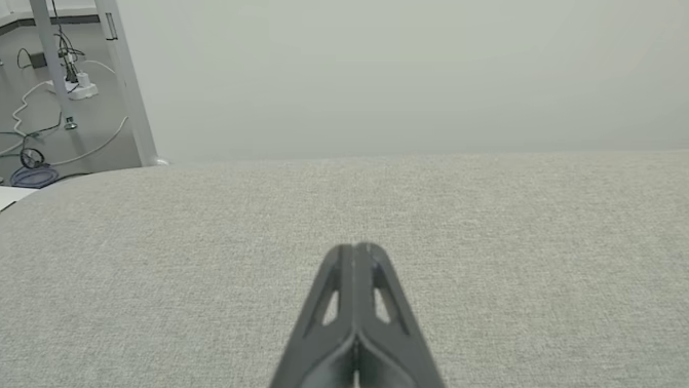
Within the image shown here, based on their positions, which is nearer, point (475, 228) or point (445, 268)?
point (445, 268)

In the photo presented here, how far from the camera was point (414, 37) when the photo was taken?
662 mm

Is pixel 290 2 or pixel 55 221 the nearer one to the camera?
pixel 55 221

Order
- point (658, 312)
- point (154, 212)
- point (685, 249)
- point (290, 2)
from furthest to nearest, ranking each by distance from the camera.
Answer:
point (290, 2)
point (154, 212)
point (685, 249)
point (658, 312)

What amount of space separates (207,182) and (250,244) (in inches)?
5.03

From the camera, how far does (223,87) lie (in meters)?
0.712

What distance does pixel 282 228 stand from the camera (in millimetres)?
371

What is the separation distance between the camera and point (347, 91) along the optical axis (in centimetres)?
70.5

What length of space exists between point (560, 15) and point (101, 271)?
59.9 cm

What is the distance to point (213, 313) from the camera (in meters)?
0.298

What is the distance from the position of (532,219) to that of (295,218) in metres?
0.175

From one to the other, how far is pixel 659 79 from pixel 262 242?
1.986ft

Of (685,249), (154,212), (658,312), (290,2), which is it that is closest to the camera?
(658,312)

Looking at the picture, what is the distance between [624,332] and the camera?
269 mm

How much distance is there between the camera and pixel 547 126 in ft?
2.353

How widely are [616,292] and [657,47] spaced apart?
49.9 cm

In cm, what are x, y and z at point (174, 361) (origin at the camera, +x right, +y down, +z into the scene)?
(-9.4, 9.3, 26.9)

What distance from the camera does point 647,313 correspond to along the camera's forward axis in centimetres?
27.8

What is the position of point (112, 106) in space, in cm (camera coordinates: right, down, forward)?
(-81.0, -30.8, 174.7)

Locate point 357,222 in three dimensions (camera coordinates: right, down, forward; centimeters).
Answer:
(1.0, 2.1, 37.2)

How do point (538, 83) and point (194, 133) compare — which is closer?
point (538, 83)

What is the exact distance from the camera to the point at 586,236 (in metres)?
0.343

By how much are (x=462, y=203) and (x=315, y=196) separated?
0.117m
